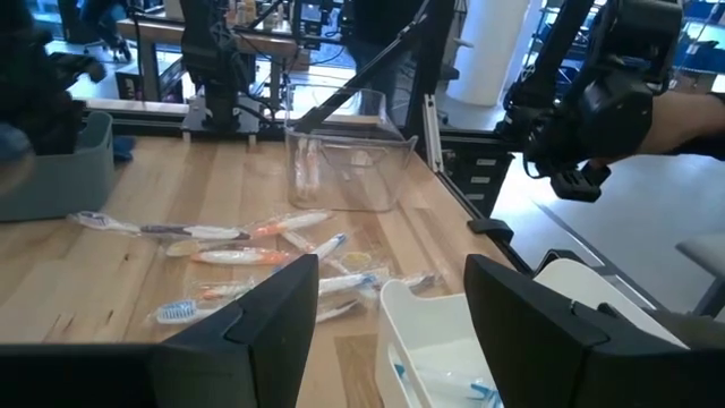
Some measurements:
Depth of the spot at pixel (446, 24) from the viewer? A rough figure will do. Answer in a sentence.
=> That's 24 inches.
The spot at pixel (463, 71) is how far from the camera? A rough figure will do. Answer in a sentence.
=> I'd estimate 161 inches.
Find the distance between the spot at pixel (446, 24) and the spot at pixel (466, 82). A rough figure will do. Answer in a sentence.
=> The distance is about 151 inches.
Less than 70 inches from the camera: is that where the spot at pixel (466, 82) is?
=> no
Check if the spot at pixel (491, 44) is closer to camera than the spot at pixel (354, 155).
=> no
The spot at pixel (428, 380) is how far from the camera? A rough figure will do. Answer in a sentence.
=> That's 11 inches.
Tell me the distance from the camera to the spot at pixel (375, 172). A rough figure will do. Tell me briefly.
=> Depth: 18 inches.
